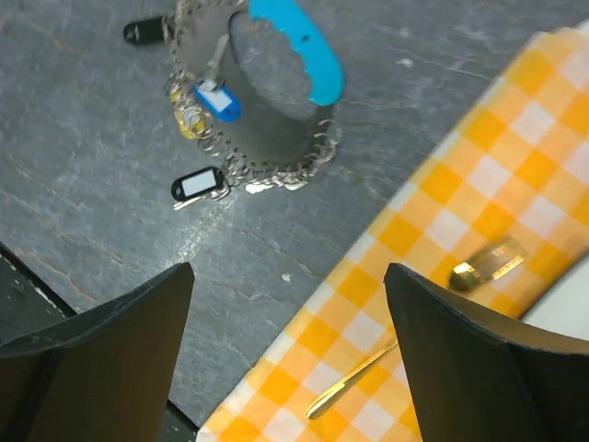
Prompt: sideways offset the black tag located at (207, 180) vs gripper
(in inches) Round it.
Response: Left 3 in.

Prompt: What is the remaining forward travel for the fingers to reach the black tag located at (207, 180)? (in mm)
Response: ~147 mm.

